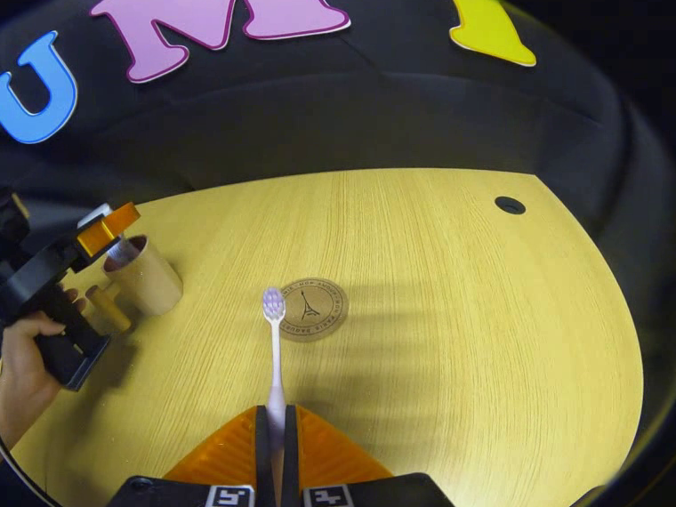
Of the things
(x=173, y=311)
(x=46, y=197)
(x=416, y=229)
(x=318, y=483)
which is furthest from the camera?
(x=46, y=197)

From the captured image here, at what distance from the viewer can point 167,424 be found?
0.655 feet

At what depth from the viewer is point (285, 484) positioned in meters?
0.06

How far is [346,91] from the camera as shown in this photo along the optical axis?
0.39 m

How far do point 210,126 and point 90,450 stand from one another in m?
0.60

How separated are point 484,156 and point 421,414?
0.50 metres

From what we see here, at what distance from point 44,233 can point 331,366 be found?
3.047 ft

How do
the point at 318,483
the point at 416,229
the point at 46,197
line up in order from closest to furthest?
1. the point at 318,483
2. the point at 416,229
3. the point at 46,197

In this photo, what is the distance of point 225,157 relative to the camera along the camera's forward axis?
19.78 inches

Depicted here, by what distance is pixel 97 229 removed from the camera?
0.639 feet

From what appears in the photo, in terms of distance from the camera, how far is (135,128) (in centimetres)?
39.6

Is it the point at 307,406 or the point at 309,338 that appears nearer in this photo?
the point at 307,406

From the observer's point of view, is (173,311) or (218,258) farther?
(218,258)

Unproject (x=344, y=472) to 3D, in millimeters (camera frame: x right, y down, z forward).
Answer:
(9, 82, 70)

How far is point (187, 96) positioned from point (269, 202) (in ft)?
0.89

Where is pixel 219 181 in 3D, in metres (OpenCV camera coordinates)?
(-0.241, -0.180, 0.555)

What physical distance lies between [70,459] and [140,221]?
22.22 inches

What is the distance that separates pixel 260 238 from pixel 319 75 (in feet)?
1.04

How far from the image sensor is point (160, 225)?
1.635 ft

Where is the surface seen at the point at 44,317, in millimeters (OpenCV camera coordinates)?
(-222, 49, 126)

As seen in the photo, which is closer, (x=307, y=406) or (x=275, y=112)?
(x=307, y=406)

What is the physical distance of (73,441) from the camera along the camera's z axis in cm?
15.6

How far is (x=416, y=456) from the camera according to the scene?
175 millimetres
